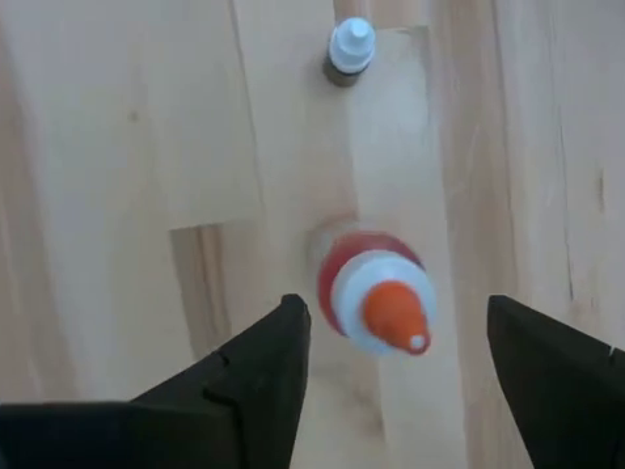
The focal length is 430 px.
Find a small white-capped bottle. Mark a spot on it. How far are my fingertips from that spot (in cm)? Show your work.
Where the fingertips would meet: at (400, 311), depth ≈ 10.9 cm
Small white-capped bottle: at (350, 54), depth ≈ 16.1 cm
Forward = object depth − fingertip depth = 16.1 − 10.9 = 5.2 cm
Right of the fingertips ≈ -1.4 cm
Down from the fingertips ≈ -8.9 cm
Distance = √(forward² + right² + down²) = √(5.2² + (-1.4)² + (-8.9)²) = 10.4 cm
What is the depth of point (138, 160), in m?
0.187
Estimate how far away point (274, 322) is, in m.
0.088
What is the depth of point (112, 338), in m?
0.194
